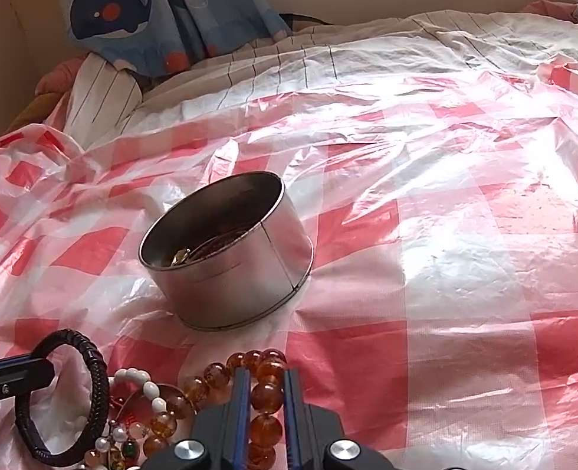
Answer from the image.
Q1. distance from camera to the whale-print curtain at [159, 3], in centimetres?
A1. 74.0 centimetres or so.

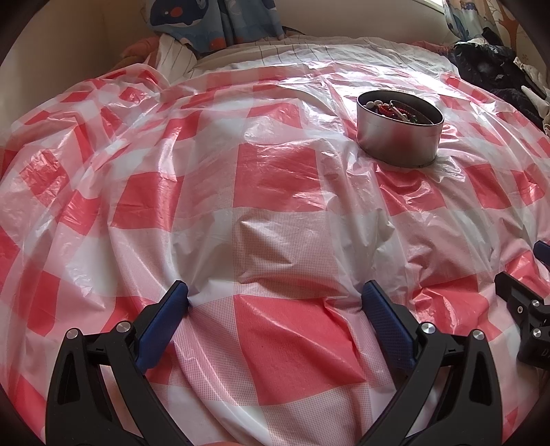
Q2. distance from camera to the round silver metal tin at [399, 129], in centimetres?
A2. 14.9 centimetres or so.

